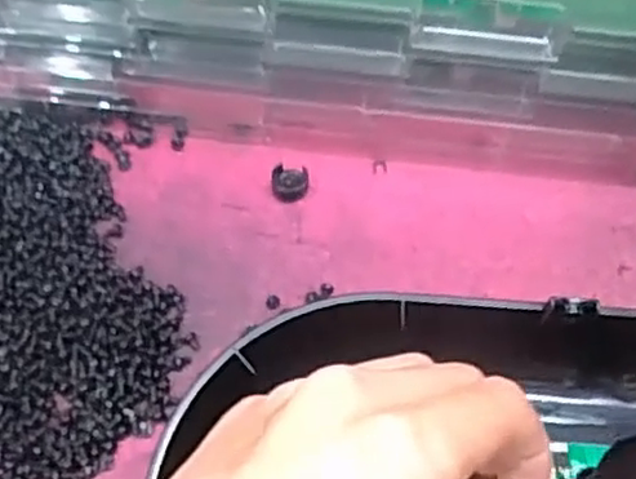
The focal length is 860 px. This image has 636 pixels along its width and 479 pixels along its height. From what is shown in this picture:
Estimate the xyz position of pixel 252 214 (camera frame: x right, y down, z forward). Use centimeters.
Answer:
(-2.6, -1.0, 33.2)

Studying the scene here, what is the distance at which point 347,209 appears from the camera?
1.107 feet

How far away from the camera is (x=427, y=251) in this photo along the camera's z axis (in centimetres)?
33.2

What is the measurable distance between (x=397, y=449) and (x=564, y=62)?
0.185 meters

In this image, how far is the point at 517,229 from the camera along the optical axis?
340 mm

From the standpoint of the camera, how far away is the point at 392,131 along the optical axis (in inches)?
13.99

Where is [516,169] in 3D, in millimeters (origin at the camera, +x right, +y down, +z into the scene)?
(82, -29, 353)

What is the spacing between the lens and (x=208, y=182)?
1.110 ft

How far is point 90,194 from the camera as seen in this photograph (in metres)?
0.326

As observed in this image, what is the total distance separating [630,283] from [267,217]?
0.463 ft

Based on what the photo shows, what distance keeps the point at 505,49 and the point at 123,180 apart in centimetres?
15.2

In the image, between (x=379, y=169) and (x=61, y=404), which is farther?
(x=379, y=169)

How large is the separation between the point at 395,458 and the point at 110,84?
20.7 centimetres

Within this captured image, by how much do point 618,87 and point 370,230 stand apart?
0.107m

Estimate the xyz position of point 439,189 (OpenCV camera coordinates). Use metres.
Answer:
(0.049, -0.020, 0.346)

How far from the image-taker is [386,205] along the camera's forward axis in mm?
340

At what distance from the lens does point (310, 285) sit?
12.55 inches

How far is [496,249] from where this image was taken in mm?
334

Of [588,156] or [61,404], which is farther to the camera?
[588,156]

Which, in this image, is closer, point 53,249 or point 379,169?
point 53,249

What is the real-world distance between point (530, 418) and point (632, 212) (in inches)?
6.09
